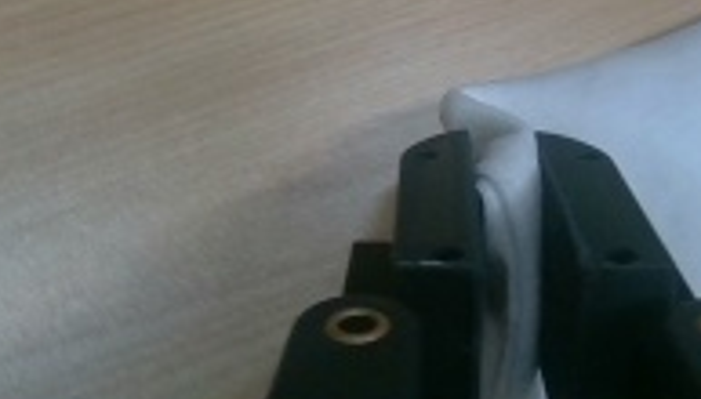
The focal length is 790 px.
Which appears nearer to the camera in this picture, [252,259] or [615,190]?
[615,190]

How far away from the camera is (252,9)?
0.446 feet

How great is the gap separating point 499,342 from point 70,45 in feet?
0.265

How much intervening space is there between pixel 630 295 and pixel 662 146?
0.072m

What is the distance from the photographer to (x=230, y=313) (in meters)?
0.113

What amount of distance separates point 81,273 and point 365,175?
0.144 ft

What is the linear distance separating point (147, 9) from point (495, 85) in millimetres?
61

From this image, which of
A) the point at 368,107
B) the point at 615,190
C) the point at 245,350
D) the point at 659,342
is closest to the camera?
the point at 659,342

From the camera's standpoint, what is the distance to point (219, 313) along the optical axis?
11.2 centimetres

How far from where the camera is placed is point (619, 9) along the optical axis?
0.522 ft

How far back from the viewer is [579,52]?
0.150m

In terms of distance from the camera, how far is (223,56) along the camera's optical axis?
0.428 feet

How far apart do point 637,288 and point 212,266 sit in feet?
0.208

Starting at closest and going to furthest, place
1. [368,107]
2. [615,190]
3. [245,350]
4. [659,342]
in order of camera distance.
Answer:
1. [659,342]
2. [615,190]
3. [245,350]
4. [368,107]

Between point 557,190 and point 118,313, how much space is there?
0.060 meters

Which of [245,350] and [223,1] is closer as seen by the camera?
[245,350]

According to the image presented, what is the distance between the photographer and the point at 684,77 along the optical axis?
0.150 meters

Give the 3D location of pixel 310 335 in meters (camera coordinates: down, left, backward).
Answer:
(0.012, 0.003, -0.070)

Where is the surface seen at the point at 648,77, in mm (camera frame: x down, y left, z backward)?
(-24, -58, -147)

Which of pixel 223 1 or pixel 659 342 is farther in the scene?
pixel 223 1

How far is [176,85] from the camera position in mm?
126

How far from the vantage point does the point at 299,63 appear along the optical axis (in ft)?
0.438

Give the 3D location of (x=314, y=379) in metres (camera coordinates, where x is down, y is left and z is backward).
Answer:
(0.014, 0.003, -0.065)
